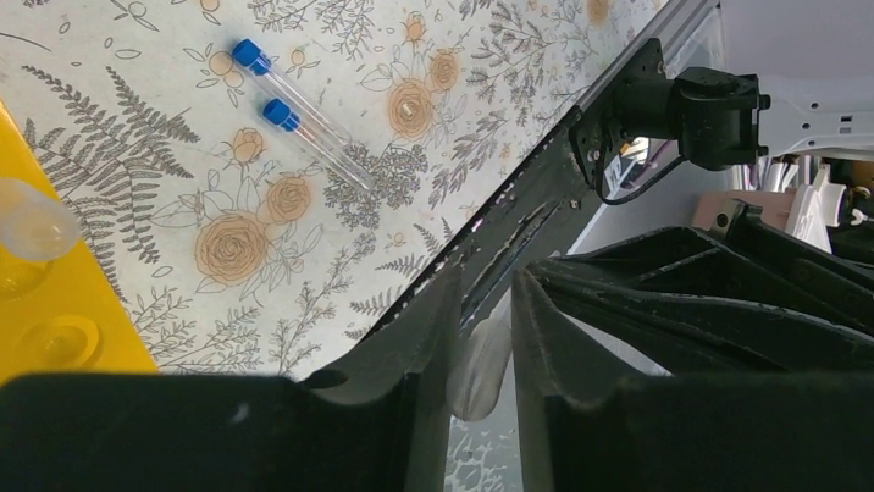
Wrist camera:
The side-to-side move that centers the gripper on the blue cap at [248, 55] is 12.3cm to the left.
Depth-wise, along the approach, the blue cap at [248, 55] lies in front of the fingers by 14.8cm.
